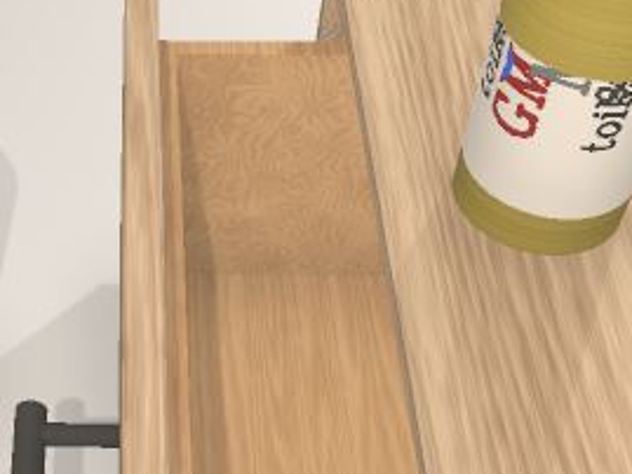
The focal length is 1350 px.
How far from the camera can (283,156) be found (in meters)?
0.550

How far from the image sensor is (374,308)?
0.597 m

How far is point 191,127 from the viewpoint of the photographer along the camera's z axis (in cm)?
53.4

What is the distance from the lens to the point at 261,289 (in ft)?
1.957

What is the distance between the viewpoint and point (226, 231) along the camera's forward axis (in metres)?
0.580

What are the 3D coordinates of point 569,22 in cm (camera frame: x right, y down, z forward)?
(6.0, -5.2, 34.7)

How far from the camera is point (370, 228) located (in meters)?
0.587

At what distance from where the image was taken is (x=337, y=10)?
1.693 ft

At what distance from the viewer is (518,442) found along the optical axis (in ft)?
1.166
